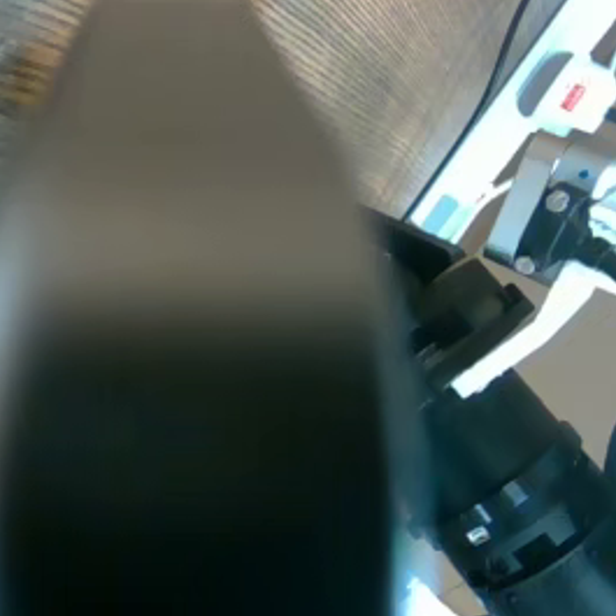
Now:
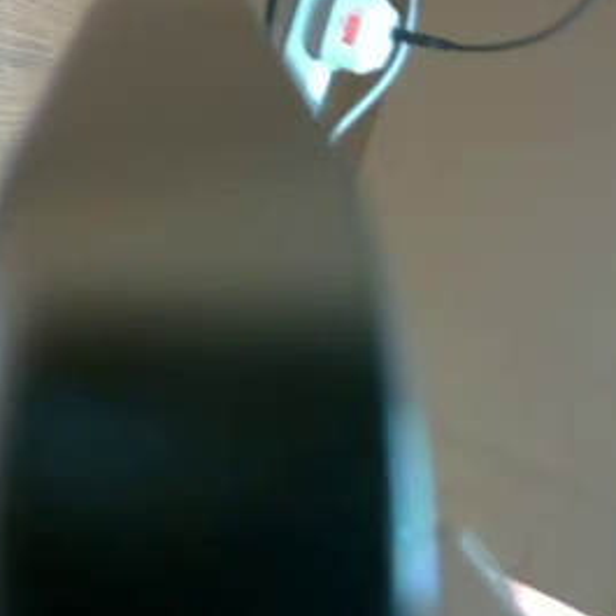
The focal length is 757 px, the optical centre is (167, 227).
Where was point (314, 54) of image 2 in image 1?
[526, 112]
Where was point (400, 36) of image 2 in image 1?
[615, 116]
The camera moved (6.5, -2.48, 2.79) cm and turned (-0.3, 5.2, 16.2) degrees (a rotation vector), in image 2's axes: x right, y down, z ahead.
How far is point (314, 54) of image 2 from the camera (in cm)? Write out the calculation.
Match in image 1: (526, 112)
Lens distortion: small
Corrected for the turn = (526, 112) rotated by (0.3, -5.2, -16.2) degrees = (402, 29)
Shift in x = 402 - 314 = 88 px
Pixels from centre = 402 - 167 = 235 px
Depth = (focal length × move right - pixels from centre × move ahead) / shift = (757 × 6.5 - 235 × 2.79) / 88 = (4920.5 - 655.65) / 88 = 4264.85 / 88 = 48.5 cm
